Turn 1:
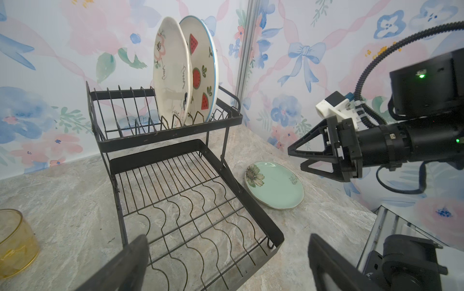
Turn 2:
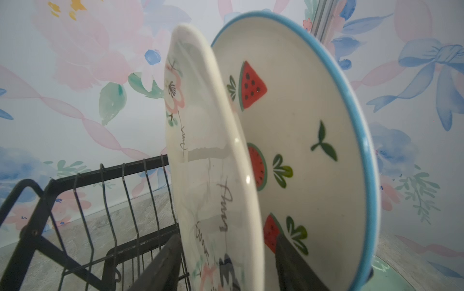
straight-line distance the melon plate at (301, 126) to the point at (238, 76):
0.070 metres
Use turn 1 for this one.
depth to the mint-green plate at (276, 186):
0.555 metres
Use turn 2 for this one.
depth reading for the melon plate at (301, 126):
0.086 metres
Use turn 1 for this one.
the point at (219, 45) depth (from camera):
0.705 metres
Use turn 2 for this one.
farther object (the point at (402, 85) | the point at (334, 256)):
the point at (402, 85)
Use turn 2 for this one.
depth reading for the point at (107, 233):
0.386 metres
